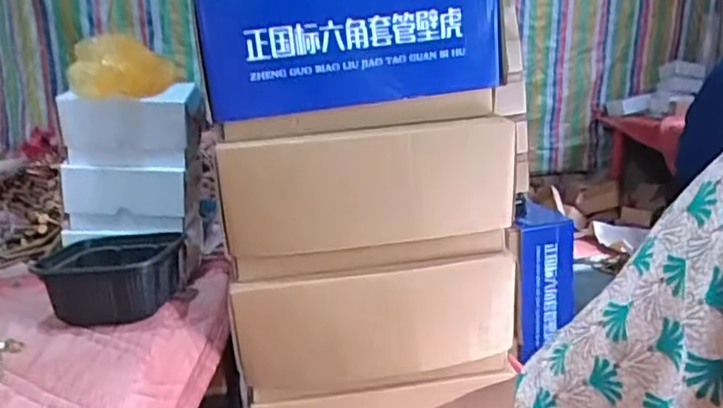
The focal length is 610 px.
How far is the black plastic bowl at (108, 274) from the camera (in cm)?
82.9
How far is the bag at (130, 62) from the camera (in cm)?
91.7
